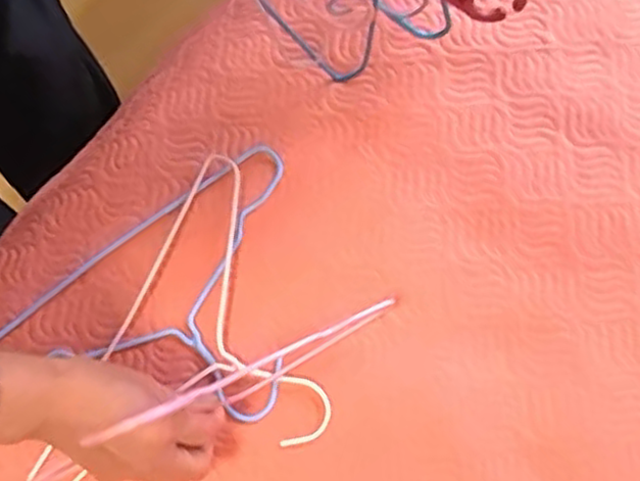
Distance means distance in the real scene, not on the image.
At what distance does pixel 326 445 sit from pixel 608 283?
25.4 cm

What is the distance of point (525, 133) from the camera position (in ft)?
1.971

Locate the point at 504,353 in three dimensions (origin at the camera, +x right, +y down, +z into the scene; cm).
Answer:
(14.2, 8.8, 55.9)

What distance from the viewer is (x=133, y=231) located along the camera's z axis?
1.934 feet

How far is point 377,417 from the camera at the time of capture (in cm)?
54.0

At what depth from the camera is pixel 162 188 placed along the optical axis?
0.598 metres

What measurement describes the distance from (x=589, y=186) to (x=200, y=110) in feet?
1.084

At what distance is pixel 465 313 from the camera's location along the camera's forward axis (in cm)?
56.8

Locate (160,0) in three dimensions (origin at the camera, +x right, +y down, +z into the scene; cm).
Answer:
(-30.0, -45.1, 136.8)

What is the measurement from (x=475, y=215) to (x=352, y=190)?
0.101m

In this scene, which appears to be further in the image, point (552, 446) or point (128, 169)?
point (128, 169)

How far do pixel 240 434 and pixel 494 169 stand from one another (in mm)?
293

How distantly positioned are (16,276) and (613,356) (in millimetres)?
474

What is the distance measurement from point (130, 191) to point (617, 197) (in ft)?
1.300

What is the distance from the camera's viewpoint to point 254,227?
0.592m

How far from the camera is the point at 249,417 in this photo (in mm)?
537

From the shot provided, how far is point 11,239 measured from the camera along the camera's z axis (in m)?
0.602

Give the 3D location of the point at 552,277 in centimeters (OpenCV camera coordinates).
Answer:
(18.3, 2.9, 57.3)

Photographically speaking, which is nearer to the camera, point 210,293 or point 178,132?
point 210,293

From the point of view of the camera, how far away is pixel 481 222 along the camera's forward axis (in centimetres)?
58.5

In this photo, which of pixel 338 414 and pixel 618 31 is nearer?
pixel 338 414
